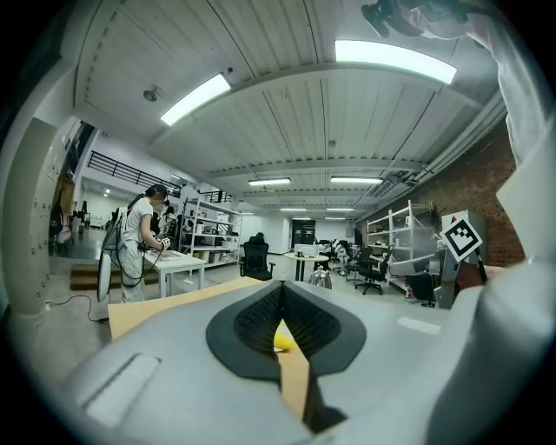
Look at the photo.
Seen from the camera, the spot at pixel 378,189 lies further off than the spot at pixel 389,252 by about 0.88 m.
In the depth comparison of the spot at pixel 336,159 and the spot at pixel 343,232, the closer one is the spot at pixel 336,159.
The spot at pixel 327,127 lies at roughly 1.74 m from the camera.
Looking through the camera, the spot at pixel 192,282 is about 2.16 m away.
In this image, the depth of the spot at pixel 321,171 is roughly 3.07 m.
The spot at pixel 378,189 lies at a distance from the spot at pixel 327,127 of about 2.61 m.
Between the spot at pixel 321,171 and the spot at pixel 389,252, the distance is 2.47 m.
